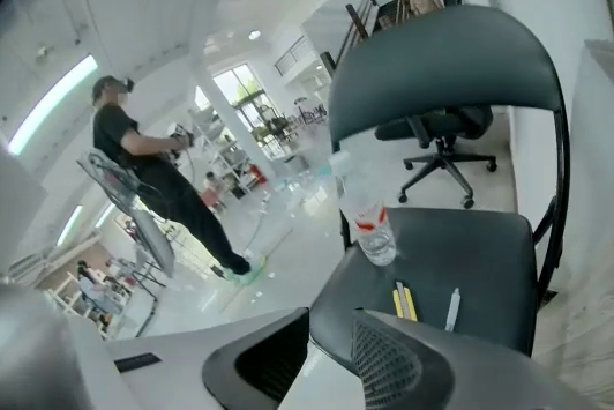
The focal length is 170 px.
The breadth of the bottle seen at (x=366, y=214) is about 6.0 centimetres.
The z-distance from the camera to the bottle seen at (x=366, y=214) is 26.3 centimetres.
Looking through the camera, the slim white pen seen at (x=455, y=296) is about 23.3 centimetres away.
